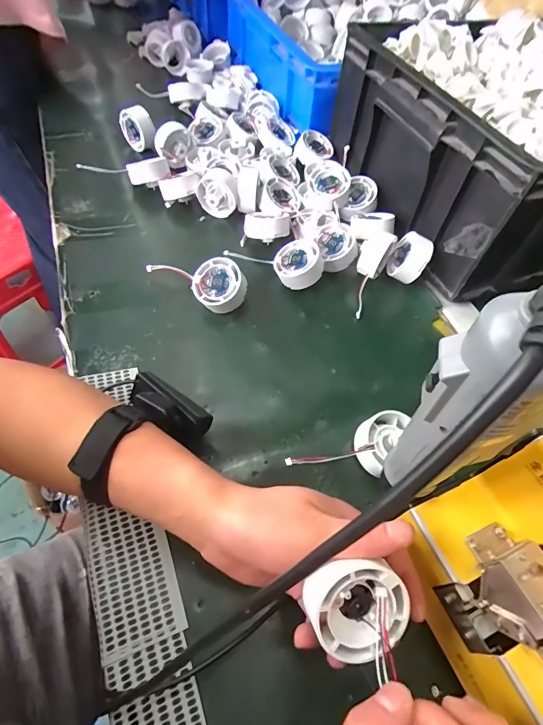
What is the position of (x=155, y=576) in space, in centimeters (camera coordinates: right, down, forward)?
(-8.2, 15.1, 27.5)

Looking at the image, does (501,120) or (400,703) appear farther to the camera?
(501,120)

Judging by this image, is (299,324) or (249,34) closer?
(299,324)

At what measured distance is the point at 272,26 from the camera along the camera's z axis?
63.8 cm

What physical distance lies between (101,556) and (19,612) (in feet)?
0.75

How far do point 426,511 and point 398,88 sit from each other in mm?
442

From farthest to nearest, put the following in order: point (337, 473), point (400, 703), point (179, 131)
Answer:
1. point (179, 131)
2. point (337, 473)
3. point (400, 703)

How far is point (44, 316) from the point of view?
1373 millimetres

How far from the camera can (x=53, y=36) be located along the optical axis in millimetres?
702

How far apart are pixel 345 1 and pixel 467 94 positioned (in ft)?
1.46

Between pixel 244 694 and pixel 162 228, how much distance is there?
19.35 inches

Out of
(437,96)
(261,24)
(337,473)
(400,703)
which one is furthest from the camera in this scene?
(261,24)

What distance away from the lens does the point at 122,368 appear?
38.2 cm

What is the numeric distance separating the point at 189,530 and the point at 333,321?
27.1cm

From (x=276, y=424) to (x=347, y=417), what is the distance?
67 mm

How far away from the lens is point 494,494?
9.75 inches

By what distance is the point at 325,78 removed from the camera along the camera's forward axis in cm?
54.5

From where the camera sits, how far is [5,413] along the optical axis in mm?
278

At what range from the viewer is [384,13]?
26.04 inches

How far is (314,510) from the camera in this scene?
0.750 feet

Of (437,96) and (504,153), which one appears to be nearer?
(504,153)

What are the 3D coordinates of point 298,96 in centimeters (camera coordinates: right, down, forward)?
(4.2, -40.6, 59.6)

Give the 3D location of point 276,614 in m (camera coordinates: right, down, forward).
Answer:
(0.003, 0.178, 0.277)
